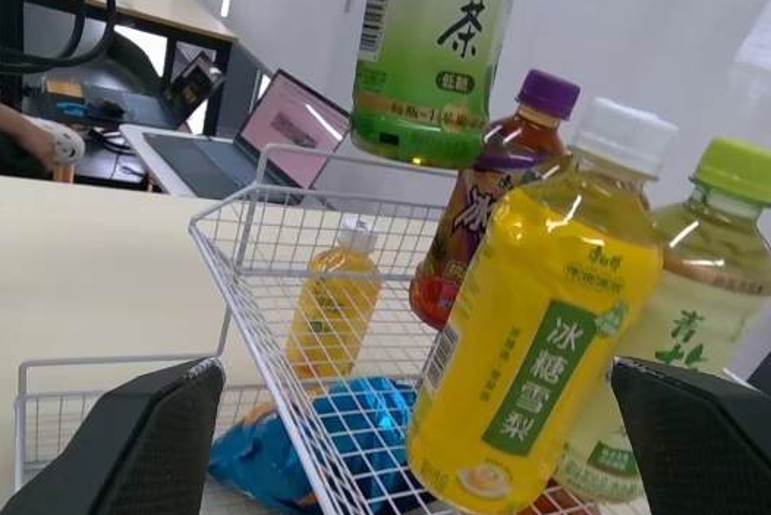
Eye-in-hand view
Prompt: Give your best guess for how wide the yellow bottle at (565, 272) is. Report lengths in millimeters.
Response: 59 mm

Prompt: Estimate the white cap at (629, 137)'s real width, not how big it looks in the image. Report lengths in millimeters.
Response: 19 mm

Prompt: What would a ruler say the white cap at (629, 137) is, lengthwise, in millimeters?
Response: 29 mm

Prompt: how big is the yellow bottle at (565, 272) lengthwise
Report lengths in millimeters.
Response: 164 mm

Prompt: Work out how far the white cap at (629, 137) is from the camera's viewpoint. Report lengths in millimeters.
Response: 186 mm

